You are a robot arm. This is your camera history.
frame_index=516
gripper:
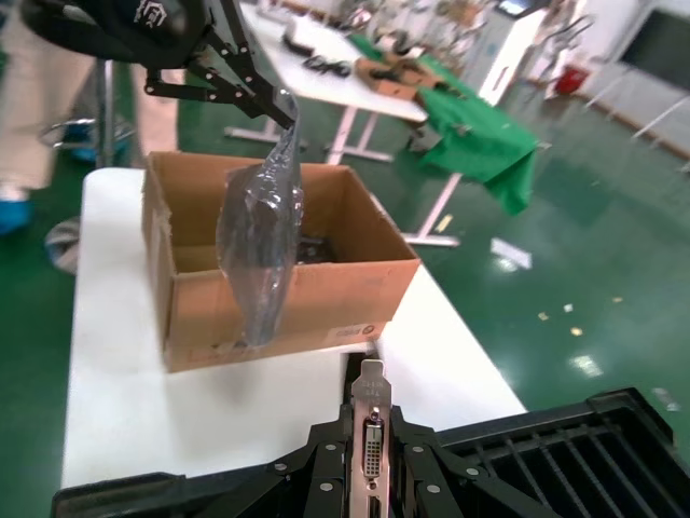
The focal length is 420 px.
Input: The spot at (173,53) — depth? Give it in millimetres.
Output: ~337 millimetres
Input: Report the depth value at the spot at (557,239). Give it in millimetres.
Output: ~3090 millimetres
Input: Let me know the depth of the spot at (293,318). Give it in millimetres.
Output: ~529 millimetres
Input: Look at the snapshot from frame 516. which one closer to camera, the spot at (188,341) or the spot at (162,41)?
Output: The spot at (162,41)
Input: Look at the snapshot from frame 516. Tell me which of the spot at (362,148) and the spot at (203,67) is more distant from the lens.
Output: The spot at (362,148)
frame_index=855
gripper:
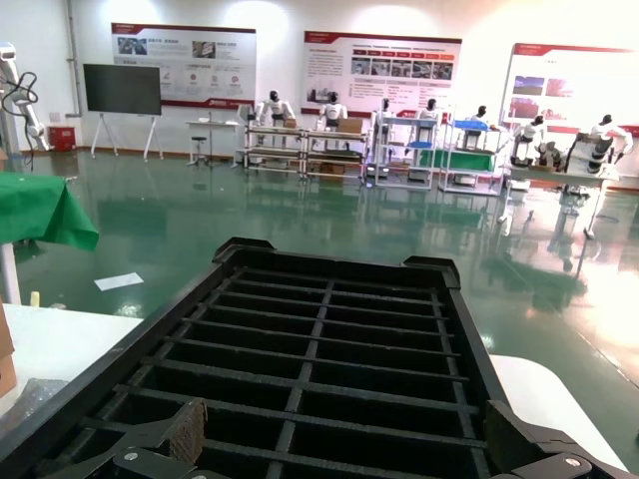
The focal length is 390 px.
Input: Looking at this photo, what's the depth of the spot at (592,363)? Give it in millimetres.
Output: ~2076 millimetres
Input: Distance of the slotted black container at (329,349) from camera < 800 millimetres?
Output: Yes
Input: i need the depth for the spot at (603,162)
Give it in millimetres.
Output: ~4740 millimetres
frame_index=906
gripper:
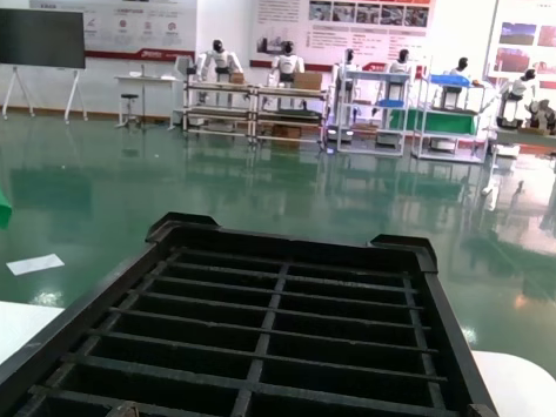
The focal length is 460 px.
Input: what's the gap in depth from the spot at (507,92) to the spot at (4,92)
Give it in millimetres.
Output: ~1586 millimetres
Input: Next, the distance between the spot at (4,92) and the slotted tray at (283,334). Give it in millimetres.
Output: ~9154 millimetres
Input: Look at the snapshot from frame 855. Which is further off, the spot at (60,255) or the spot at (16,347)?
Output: The spot at (60,255)
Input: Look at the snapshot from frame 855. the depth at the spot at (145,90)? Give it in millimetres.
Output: ~7447 millimetres
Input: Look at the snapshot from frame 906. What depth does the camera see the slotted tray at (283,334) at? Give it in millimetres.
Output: ~406 millimetres
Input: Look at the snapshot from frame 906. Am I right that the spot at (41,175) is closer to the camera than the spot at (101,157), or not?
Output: Yes
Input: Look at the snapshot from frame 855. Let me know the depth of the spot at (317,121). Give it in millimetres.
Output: ~7343 millimetres
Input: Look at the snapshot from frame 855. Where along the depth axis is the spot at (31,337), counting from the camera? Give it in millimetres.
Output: ~601 millimetres
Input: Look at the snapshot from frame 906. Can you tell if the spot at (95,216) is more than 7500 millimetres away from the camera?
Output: No
